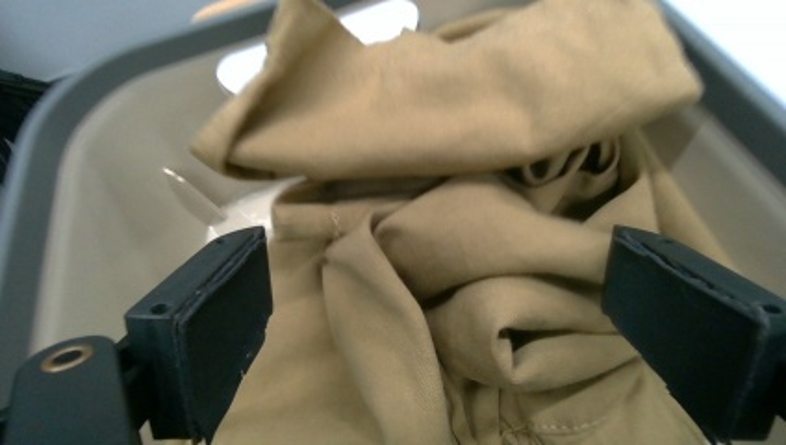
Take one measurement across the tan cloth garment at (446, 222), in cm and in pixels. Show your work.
Actual size: about 12.5 cm
Edges: (275, 222), (699, 222)
Size in pixels = 699 - 275 = 424 px
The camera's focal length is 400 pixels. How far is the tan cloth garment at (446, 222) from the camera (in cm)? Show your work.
Depth = focal length * actual size / size in pixels = 400 * 12.5 / 424 = 11.8 cm
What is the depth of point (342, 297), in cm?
11.7
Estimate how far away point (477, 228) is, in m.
0.106
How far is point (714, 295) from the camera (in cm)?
6.5
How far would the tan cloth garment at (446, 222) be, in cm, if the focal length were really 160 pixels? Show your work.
Depth = focal length * actual size / size in pixels = 160 * 12.5 / 424 = 4.7 cm
